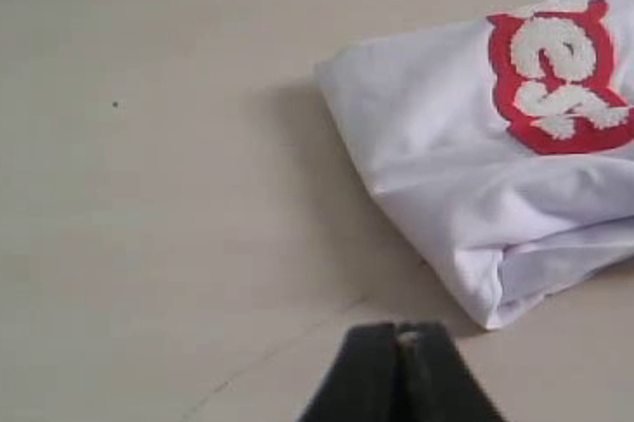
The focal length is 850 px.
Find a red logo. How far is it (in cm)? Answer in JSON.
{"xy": [553, 61], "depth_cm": 45.7}
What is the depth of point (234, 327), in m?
0.358
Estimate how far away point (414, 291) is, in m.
0.367
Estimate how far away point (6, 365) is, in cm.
35.3
